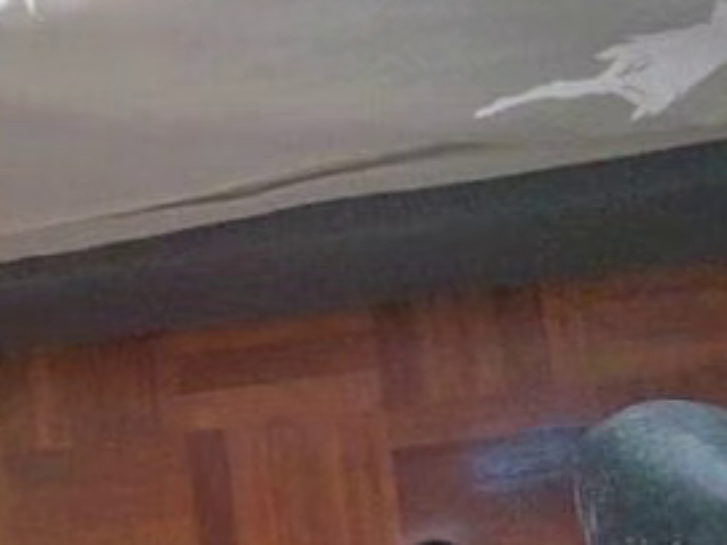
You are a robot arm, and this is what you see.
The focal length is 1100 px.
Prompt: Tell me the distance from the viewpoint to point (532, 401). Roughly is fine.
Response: 691 mm

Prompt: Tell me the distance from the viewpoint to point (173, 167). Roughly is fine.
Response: 379 mm

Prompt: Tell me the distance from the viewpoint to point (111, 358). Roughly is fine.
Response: 699 mm

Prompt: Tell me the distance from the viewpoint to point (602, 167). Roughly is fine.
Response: 440 mm

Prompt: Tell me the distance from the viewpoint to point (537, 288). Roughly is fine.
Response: 699 mm

